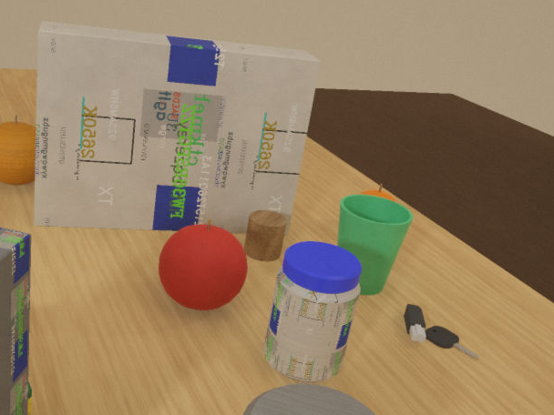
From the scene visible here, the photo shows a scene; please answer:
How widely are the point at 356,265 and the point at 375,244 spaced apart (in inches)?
5.29

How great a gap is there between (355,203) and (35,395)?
36.4cm

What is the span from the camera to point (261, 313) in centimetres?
61.2

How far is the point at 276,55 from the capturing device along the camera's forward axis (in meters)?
0.684

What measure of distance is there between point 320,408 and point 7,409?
14.7cm

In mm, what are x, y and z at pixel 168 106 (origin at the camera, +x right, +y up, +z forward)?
(-110, 102, 677)

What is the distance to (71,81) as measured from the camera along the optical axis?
2.109 feet

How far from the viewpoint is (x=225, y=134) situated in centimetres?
70.5

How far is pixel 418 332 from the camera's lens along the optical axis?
0.603m

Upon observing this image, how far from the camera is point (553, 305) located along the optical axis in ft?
2.372

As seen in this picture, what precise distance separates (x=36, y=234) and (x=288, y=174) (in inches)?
10.71

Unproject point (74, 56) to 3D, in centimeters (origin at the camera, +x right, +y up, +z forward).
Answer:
(-19.2, 14.3, 63.4)

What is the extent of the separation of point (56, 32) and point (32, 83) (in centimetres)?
61.6

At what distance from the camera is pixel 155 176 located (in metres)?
0.704

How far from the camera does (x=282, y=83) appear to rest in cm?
69.7

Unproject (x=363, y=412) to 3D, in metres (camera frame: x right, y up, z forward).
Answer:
(0.043, -0.102, 0.335)

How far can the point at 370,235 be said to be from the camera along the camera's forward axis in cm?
64.0
